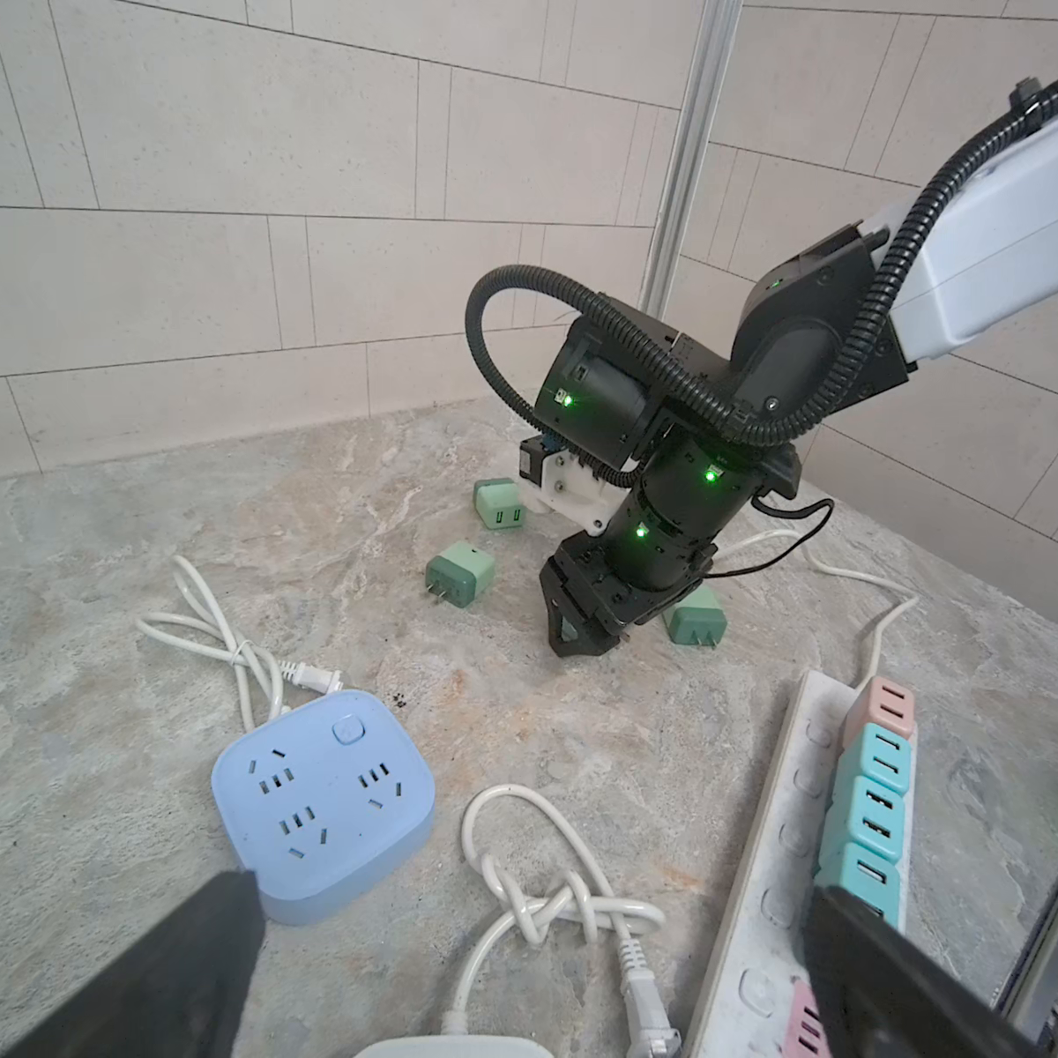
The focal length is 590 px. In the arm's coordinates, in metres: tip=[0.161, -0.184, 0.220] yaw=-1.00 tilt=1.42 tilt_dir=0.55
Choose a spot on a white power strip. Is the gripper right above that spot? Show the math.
White power strip: pixel (754, 975)
Spot straight below the gripper: below the picture
Offset right in the picture ≈ 0.131 m
Offset up in the picture ≈ 0.069 m
Picture right, in the arm's axes = (cos(yaw), sin(yaw)) = (cos(-1.00), sin(-1.00)) = (0.540, -0.841)
Picture up, in the arm's axes = (-sin(yaw), cos(yaw)) = (0.841, 0.540)
Move = offset right × picture right + offset up × picture up = 0.131 × (0.540, -0.841) + 0.069 × (0.841, 0.540) = (0.129, -0.073) m
Goal = tip + move = (0.161, -0.184) + (0.129, -0.073) = (0.290, -0.257) m
Distance to move = √(0.129² + (-0.073)²) = 0.148 m
Lined up (within 0.02 m)? 0.148 ≥ 0.02, so no
